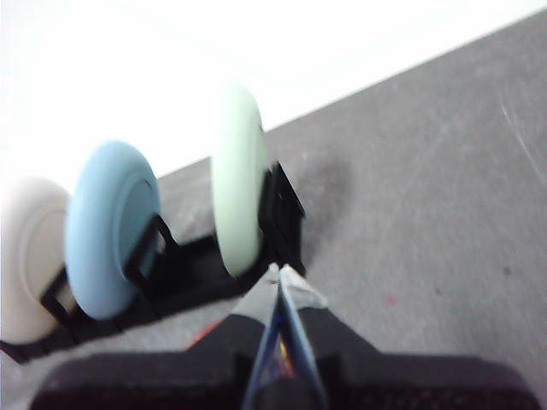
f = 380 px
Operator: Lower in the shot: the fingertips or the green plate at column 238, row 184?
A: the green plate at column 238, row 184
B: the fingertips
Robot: B
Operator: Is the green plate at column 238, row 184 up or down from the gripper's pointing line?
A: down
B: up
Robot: A
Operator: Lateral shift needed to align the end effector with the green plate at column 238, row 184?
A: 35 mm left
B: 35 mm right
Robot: A
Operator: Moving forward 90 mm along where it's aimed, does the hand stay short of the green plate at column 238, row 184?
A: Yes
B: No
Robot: A
